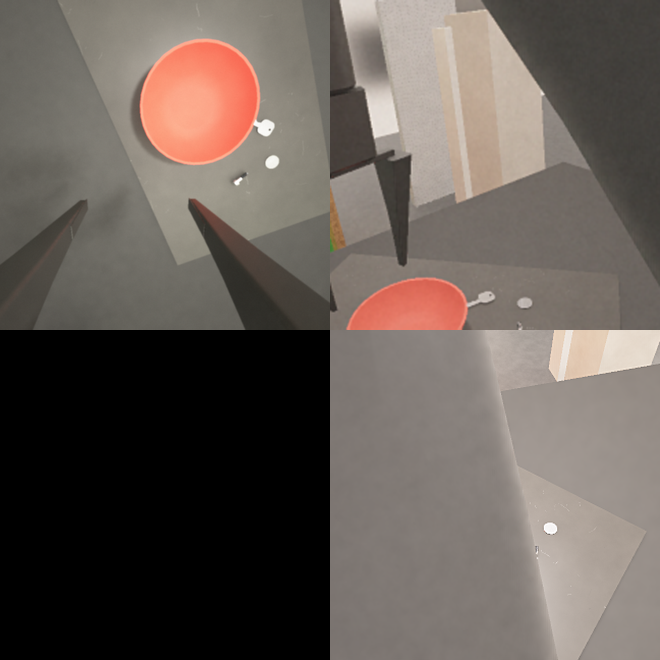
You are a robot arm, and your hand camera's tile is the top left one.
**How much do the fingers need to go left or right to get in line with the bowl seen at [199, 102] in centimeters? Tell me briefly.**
Should be 9.3 cm right.

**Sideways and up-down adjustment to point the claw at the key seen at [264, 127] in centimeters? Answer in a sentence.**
Move the gripper 19.8 cm right and 4.0 cm up.

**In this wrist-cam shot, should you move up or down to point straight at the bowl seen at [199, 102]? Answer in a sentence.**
It has to go up to point at the bowl seen at [199, 102].

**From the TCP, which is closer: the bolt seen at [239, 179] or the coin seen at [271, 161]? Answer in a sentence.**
The answer is the bolt.

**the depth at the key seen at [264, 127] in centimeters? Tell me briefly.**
Depth: 29.4 cm.

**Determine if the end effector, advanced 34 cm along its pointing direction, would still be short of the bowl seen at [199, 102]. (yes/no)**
no

